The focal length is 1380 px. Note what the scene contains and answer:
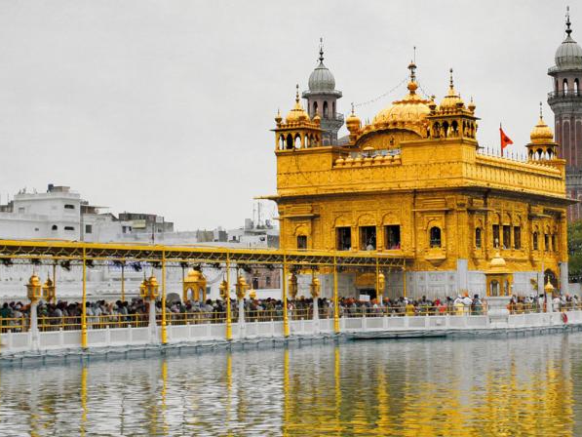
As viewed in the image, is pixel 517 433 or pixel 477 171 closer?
pixel 517 433

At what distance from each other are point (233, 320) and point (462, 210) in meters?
13.0

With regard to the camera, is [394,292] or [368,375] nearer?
[368,375]

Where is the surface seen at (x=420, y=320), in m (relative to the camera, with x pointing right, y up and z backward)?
(4.41, -3.47, -46.85)

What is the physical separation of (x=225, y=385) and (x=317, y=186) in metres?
29.5

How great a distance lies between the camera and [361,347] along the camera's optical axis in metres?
41.0

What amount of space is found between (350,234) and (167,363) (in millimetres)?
23068

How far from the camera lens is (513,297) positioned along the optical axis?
2121 inches

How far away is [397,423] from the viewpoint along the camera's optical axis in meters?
20.8

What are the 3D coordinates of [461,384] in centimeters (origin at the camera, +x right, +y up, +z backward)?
(337, -329, -2721)

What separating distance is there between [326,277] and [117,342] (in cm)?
2165

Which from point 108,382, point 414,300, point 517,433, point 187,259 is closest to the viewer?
point 517,433

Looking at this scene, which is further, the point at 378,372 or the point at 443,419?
the point at 378,372

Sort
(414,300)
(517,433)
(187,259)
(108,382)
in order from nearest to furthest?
(517,433), (108,382), (187,259), (414,300)

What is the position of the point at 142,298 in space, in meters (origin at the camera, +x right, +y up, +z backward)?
(-4.39, -2.38, -40.69)

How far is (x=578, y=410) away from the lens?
73.5 feet

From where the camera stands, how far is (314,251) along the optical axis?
1800 inches

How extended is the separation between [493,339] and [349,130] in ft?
55.2

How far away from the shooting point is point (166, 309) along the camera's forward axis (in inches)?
1557

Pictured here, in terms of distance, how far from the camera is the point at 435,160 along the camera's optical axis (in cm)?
5329

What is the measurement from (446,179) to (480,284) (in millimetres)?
4369

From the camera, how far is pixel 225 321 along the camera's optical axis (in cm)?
4230

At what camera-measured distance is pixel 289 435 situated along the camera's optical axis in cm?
1961
